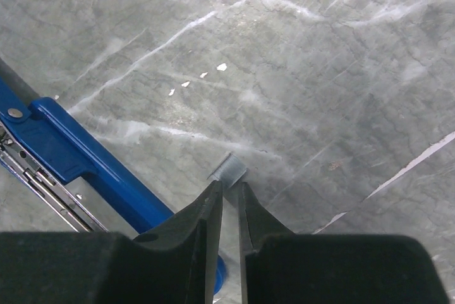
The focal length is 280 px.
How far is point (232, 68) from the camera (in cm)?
13.4
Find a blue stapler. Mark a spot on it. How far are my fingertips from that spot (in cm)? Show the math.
Where the fingertips would meet: pixel (228, 185), depth ≈ 14.9 cm
Blue stapler: pixel (36, 139), depth ≈ 13.5 cm
Ahead = object depth - fingertip depth = 13.5 - 14.9 = -1.4 cm
Right of the fingertips ≈ -9.5 cm
Down from the fingertips ≈ -2.4 cm
Distance = sqrt(ahead^2 + right^2 + down^2) = sqrt((-1.4)^2 + (-9.5)^2 + (-2.4)^2) = 9.9 cm
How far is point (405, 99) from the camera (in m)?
0.127
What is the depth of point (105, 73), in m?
0.143
